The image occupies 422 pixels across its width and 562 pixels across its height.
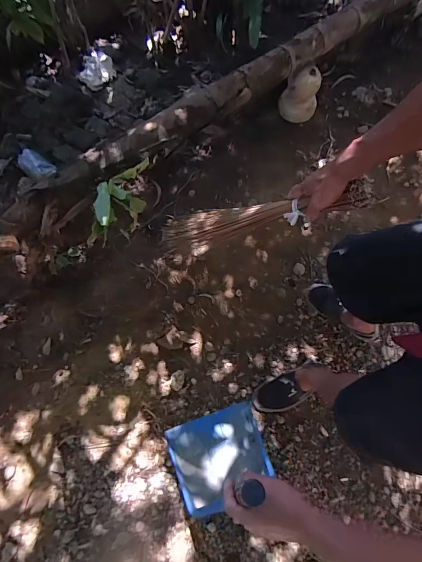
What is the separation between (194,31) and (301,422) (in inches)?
63.28

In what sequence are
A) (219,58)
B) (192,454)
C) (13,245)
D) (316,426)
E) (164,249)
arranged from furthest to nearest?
(219,58)
(164,249)
(316,426)
(192,454)
(13,245)

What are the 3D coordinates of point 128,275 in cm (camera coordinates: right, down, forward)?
(-29.8, -1.9, 121.3)

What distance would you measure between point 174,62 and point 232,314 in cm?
110.5

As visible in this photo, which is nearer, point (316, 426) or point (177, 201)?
point (316, 426)

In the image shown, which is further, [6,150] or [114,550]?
[6,150]

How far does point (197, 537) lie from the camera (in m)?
1.039

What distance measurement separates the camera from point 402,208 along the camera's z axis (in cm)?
131.6

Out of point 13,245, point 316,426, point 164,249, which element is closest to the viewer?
point 13,245

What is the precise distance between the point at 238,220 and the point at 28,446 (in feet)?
3.323

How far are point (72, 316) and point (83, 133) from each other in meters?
0.737

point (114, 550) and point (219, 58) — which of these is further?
point (219, 58)

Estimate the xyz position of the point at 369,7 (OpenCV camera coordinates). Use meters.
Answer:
(0.570, -0.983, 1.208)

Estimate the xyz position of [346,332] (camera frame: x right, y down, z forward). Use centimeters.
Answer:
(47.8, 18.2, 118.5)

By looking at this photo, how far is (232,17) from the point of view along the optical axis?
135.1 cm

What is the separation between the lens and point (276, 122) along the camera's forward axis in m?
1.422

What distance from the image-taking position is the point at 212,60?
4.812 ft

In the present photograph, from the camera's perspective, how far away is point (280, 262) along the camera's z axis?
50.37 inches

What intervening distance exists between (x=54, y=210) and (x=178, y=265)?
472 millimetres

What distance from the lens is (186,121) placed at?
41.45 inches

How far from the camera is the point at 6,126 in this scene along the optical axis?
1.371 metres

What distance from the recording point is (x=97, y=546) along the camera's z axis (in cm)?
103.1

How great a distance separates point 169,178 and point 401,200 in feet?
3.030
